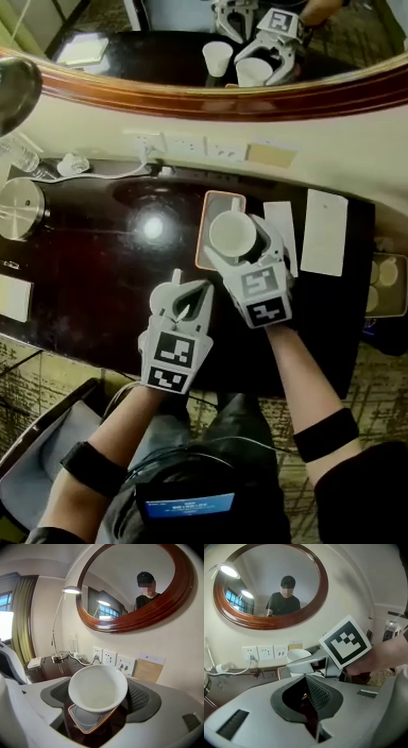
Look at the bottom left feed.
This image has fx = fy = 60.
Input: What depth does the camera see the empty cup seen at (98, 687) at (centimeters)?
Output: That's 9.4 centimeters.
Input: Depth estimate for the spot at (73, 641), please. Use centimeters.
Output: I'd estimate 62.2 centimeters.
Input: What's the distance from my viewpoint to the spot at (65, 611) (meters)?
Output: Approximately 0.789 meters.
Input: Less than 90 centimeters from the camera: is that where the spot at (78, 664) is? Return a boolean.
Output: true
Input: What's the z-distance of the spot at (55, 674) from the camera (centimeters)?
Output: Roughly 30.0 centimeters from the viewpoint.
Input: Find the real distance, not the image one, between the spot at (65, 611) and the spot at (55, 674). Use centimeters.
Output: That's roughly 92.5 centimeters.
